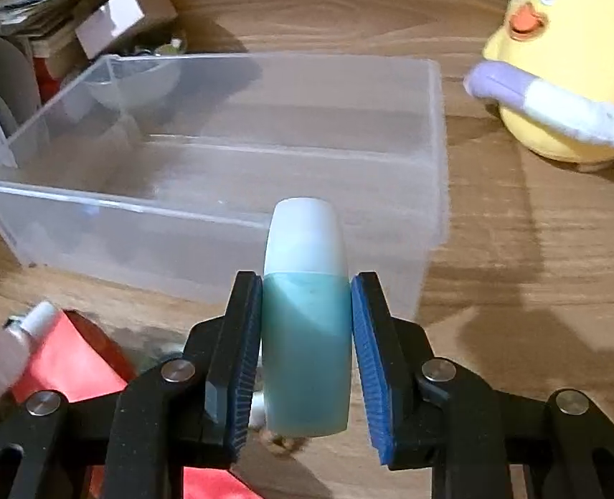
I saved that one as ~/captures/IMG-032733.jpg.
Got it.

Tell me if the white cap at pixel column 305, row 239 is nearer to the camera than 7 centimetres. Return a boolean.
false
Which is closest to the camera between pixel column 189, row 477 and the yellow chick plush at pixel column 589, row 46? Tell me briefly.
pixel column 189, row 477
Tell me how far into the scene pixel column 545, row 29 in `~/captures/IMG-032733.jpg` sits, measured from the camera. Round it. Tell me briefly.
That's 22 centimetres.
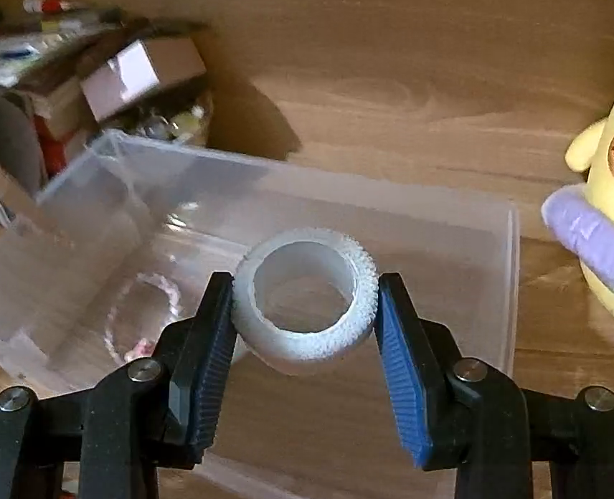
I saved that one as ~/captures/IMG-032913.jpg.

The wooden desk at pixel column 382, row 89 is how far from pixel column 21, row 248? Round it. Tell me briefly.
Around 27 centimetres.
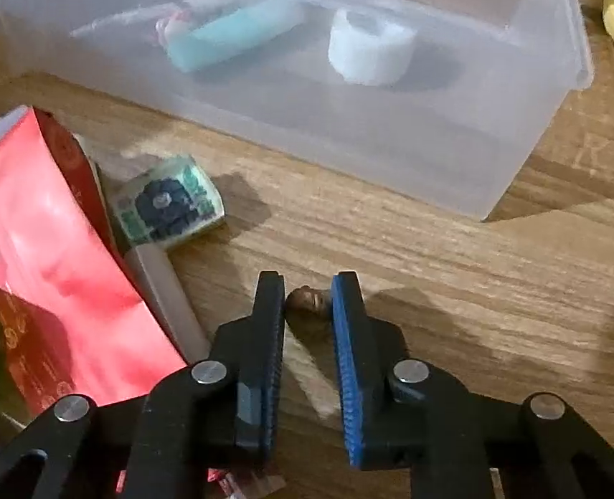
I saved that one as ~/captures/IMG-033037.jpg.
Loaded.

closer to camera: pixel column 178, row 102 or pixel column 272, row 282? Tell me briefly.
Should be pixel column 272, row 282.
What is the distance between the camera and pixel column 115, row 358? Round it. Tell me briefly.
It's about 10 centimetres away.
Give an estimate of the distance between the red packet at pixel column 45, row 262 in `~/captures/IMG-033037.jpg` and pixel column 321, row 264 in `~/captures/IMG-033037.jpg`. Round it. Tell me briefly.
9 centimetres
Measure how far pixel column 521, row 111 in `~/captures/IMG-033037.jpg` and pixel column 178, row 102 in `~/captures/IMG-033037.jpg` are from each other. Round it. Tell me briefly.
Estimated: 13 centimetres.
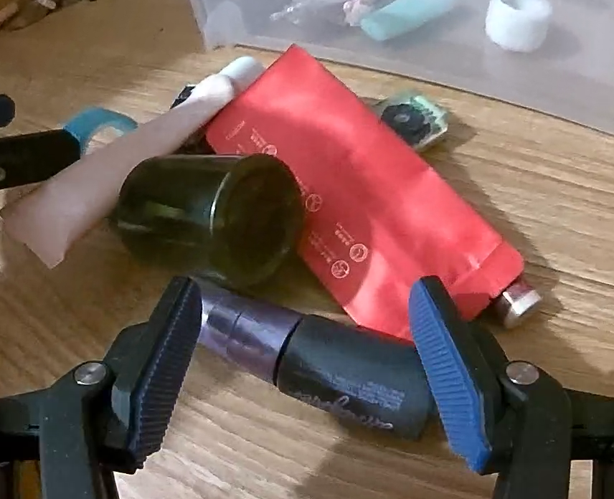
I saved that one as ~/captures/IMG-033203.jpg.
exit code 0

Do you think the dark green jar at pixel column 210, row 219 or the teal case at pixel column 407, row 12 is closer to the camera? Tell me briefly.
The dark green jar, I think.
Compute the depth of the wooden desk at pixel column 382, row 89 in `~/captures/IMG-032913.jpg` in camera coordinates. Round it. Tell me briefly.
Approximately 31 centimetres.
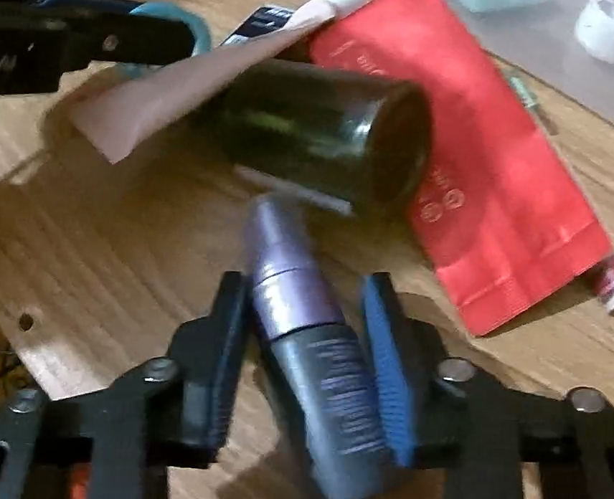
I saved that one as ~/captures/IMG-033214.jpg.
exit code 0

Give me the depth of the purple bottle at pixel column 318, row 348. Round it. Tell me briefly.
Roughly 10 centimetres from the viewpoint.
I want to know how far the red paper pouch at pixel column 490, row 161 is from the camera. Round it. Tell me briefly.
Depth: 13 centimetres.
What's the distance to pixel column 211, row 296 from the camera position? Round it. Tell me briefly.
13 centimetres.
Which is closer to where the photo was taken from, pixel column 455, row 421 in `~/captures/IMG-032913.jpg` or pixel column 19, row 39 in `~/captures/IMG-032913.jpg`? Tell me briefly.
Pixel column 455, row 421 in `~/captures/IMG-032913.jpg` is nearer the lens.
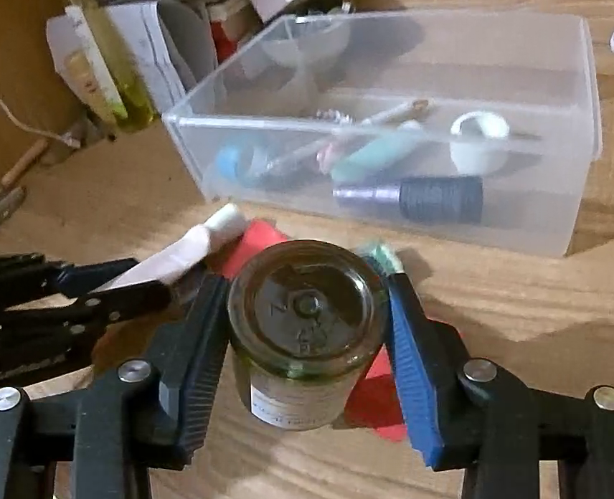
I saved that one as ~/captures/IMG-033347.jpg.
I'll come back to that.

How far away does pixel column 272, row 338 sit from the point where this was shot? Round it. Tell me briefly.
Maybe 11 centimetres.
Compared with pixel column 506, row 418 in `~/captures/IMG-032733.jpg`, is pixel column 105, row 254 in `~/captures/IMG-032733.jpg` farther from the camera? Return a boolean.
true
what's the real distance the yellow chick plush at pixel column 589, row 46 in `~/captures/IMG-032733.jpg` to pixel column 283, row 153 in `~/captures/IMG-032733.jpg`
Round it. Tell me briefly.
Approximately 23 centimetres.
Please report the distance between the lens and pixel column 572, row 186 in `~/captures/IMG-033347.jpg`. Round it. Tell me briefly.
Looks like 17 centimetres.
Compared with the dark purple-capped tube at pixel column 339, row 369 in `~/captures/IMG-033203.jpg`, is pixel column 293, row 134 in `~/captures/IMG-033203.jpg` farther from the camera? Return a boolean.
true
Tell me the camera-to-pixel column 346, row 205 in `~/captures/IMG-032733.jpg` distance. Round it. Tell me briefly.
About 28 centimetres from the camera.
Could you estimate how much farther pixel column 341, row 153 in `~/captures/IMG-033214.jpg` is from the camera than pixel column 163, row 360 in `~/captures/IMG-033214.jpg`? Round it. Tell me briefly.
Looks like 2 centimetres.
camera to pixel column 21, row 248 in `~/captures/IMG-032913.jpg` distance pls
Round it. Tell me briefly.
22 centimetres from the camera.
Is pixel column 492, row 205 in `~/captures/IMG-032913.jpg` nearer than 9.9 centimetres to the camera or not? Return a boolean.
false
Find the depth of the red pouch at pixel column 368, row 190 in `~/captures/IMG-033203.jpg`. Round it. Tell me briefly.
Its depth is about 15 centimetres.
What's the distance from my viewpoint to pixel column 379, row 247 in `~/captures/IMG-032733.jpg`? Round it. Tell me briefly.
That's 17 centimetres.
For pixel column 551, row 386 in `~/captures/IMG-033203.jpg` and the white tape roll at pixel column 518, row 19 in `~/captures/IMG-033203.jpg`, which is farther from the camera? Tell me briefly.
Looks like the white tape roll at pixel column 518, row 19 in `~/captures/IMG-033203.jpg`.
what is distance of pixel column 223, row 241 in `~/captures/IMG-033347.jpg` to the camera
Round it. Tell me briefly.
I'd say 26 centimetres.
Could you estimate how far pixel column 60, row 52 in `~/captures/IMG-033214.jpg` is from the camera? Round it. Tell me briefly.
Approximately 9 centimetres.
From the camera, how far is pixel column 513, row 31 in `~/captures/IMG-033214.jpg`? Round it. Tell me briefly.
Somewhere near 17 centimetres.
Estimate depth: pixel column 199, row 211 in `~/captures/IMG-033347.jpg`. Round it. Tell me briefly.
Looks like 32 centimetres.
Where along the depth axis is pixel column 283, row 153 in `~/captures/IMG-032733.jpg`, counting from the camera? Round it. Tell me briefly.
Approximately 32 centimetres.
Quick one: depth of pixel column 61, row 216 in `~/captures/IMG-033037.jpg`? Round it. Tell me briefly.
Roughly 11 centimetres from the viewpoint.
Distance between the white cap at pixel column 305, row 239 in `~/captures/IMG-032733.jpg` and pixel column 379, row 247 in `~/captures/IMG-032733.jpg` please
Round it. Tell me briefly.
Roughly 5 centimetres in a straight line.
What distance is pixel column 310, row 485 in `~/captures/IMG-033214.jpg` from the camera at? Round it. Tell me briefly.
About 9 centimetres from the camera.
